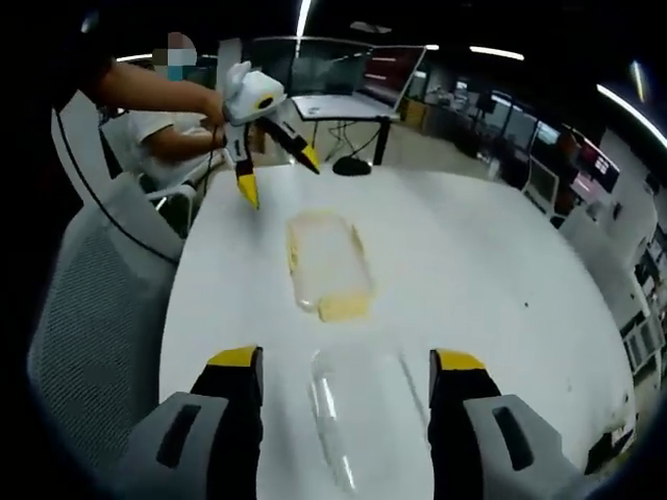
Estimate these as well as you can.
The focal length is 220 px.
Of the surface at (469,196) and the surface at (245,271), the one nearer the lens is the surface at (245,271).
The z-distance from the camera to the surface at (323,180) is 19.4 in.
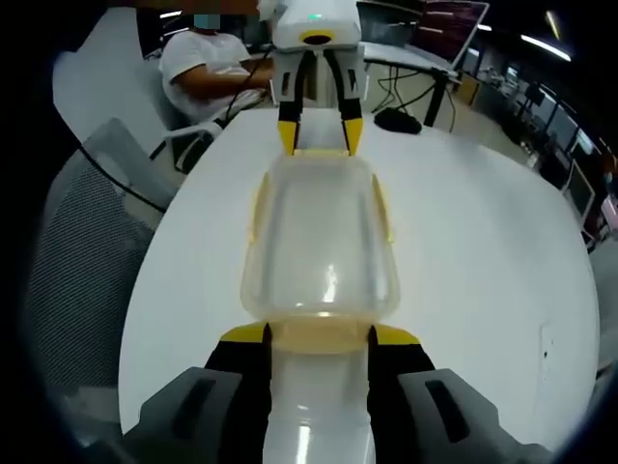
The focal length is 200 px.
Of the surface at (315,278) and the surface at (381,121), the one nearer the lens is the surface at (315,278).
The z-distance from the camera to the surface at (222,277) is 7.4 in.
